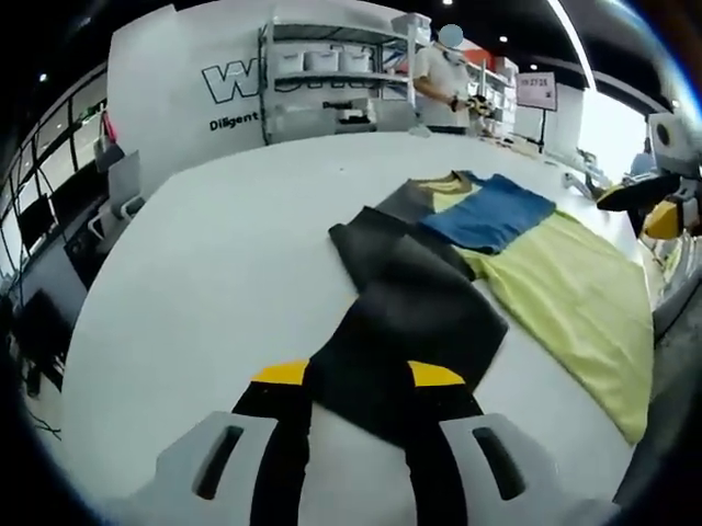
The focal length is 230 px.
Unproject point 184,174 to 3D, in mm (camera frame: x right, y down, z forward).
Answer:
(-605, -310, 614)

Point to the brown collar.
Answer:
(446, 178)

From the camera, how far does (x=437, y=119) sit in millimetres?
1298

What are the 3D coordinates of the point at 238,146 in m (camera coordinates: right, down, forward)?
(-1.262, -1.245, 2.039)

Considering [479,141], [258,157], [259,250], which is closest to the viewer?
[259,250]

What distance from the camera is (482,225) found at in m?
0.246

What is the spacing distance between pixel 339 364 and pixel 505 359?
10.8 centimetres

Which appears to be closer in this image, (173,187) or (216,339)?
(216,339)

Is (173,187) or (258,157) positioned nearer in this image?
(173,187)

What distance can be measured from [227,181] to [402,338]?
49.6 cm

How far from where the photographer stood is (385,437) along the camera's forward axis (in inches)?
3.60

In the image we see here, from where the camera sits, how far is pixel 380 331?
13.5cm

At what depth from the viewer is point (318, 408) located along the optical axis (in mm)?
106

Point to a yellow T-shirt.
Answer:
[565, 301]

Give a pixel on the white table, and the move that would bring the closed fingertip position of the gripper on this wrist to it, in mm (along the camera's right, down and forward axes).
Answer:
[219, 263], offset (-134, -49, 81)

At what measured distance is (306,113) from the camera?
164.6 cm

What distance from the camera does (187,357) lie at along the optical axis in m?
0.122

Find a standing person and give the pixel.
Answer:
(445,66)

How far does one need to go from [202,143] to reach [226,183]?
2159 mm

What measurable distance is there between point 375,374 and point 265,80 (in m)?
2.738

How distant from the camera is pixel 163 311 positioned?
0.498ft
